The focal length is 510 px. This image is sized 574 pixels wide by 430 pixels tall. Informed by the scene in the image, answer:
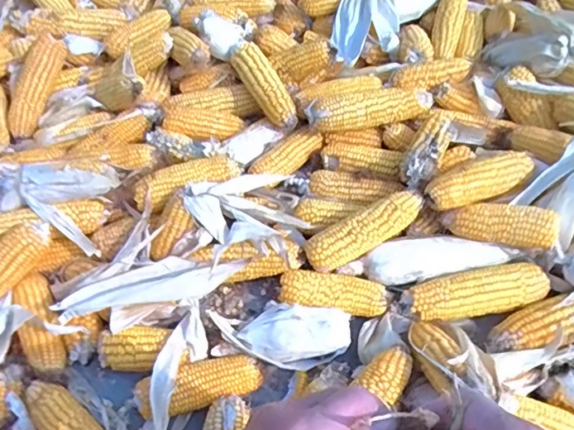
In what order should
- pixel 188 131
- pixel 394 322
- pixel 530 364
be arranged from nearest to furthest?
pixel 530 364, pixel 394 322, pixel 188 131

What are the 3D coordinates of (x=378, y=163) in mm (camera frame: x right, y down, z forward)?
(130, -74, 731)

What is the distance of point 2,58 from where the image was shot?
2.710ft

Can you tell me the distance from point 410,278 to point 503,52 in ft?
1.475

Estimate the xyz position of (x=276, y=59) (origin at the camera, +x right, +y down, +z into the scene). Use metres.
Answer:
(-0.017, -0.254, 0.836)

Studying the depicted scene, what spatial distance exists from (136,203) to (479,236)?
43.9 centimetres

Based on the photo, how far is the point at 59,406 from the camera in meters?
0.553

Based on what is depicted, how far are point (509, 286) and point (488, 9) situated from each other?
1.884 feet

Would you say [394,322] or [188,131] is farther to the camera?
[188,131]

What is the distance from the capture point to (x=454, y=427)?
27.8cm

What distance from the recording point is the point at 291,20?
0.941 metres

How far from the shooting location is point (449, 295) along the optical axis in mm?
611

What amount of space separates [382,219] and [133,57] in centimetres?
48.2

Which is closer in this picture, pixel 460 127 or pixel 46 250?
pixel 46 250

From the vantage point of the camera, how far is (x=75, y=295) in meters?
0.590

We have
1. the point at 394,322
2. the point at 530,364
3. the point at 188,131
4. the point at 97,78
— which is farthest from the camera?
the point at 97,78

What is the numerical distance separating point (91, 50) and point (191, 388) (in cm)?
61.4

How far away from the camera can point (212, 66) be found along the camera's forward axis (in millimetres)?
849

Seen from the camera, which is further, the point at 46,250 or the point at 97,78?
the point at 97,78

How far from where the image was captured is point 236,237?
2.101ft

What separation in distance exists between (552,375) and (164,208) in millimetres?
491

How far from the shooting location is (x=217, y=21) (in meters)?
0.847

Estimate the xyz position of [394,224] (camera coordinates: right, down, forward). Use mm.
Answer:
(133, 12, 634)
